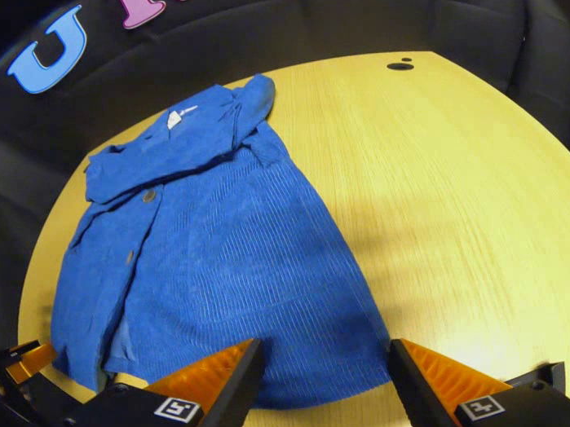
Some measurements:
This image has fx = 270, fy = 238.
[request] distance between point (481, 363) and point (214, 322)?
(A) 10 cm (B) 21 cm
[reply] B
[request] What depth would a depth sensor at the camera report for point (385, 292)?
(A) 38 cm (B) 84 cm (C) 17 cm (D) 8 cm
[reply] C
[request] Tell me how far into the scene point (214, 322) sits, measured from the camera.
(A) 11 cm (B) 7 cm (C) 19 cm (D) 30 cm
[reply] C
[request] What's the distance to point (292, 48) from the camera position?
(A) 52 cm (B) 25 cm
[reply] A
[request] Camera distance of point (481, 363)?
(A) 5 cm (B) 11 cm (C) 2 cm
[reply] B
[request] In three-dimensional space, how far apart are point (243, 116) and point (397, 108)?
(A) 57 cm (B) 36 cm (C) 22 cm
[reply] C
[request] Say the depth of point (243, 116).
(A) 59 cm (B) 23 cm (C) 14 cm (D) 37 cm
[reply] D
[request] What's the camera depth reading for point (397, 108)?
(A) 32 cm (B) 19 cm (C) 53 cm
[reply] A
